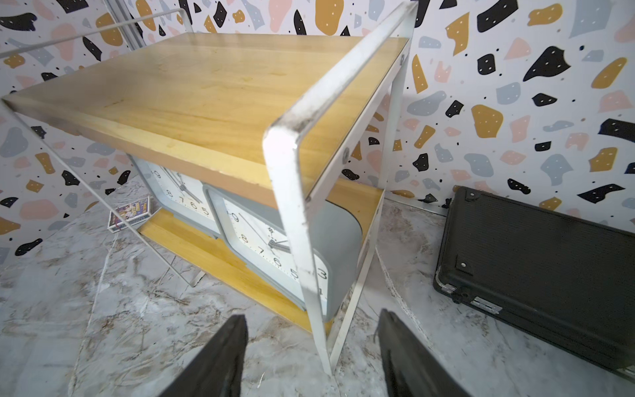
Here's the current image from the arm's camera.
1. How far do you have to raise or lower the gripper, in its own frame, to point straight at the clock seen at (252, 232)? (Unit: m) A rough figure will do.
Down: 0.04 m.
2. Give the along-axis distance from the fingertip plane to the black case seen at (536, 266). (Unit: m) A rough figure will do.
0.19 m.
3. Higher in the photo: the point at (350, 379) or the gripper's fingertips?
The gripper's fingertips.
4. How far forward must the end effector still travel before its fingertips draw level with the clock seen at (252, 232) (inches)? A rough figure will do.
5 in.
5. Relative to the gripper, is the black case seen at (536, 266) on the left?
No.
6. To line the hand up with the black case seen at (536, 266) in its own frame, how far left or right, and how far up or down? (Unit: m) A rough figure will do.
Right: 0.33 m, down: 0.15 m.
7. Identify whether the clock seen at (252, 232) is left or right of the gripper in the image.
Left.
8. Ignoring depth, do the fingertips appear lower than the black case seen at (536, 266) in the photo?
Yes.
